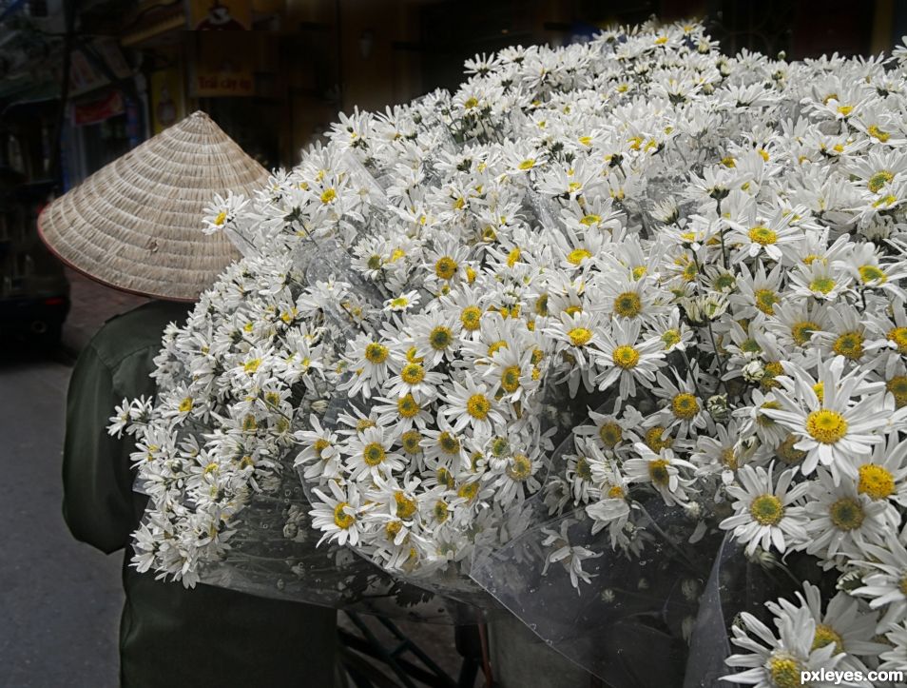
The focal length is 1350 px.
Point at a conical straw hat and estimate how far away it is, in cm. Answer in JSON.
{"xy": [154, 212], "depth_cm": 233.5}
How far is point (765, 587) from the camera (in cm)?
141.2
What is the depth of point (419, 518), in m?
1.542
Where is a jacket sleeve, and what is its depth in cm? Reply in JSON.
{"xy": [95, 461], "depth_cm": 236.1}
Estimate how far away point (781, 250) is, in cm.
147.8
